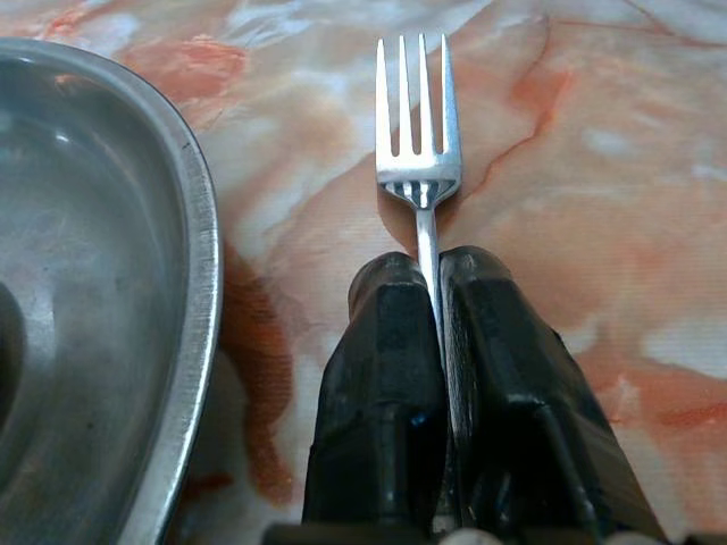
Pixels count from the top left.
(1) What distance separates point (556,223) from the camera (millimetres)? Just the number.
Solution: 113
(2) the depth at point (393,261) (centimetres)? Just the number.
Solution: 10.3
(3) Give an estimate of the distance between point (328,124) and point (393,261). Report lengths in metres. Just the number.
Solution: 0.061
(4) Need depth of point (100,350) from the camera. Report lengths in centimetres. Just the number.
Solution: 10.3
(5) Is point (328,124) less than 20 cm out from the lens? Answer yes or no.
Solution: yes
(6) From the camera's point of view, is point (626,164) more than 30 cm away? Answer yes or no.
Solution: no
